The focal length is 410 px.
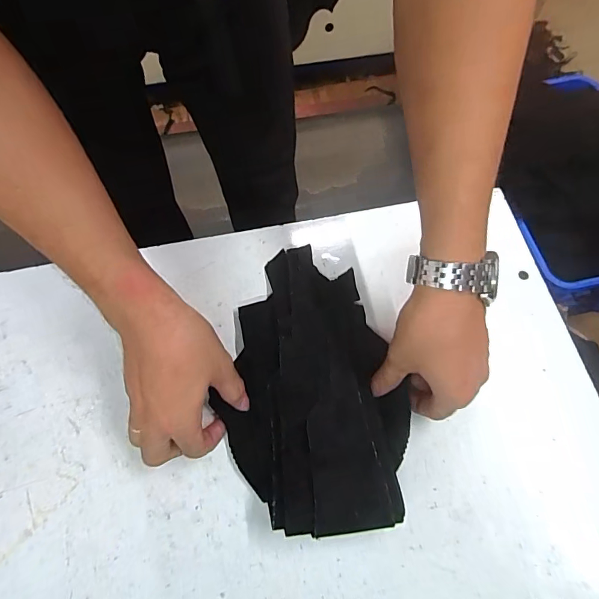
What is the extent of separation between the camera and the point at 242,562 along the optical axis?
0.347 meters

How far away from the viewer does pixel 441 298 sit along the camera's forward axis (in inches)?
11.56

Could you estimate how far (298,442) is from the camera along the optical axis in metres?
0.350

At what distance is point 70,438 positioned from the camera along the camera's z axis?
390 mm

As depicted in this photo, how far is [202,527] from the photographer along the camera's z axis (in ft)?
1.175

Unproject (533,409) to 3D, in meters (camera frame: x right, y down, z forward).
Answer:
(0.220, 0.103, 0.389)

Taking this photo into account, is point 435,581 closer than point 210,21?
Yes

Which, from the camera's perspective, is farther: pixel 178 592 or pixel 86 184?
pixel 178 592

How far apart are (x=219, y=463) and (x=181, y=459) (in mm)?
35

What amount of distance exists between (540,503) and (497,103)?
1.061 feet

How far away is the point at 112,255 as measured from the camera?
0.301 m

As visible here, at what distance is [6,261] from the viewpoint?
115.8 cm

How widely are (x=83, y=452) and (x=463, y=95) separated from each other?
42.9 cm

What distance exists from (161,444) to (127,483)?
6.8 centimetres

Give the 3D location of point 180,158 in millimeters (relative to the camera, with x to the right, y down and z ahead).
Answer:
(-207, -246, 724)

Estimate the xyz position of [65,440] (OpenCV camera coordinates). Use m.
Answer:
(-0.219, 0.132, 0.389)

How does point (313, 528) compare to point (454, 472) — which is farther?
point (454, 472)

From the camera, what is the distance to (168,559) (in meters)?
0.349

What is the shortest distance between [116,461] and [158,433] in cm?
9.2

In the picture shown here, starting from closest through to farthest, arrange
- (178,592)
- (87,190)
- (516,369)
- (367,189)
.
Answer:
(87,190), (178,592), (516,369), (367,189)

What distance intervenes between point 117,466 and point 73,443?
49 millimetres

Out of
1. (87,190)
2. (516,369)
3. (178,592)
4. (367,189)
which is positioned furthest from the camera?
(367,189)

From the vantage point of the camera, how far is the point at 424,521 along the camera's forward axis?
355 mm
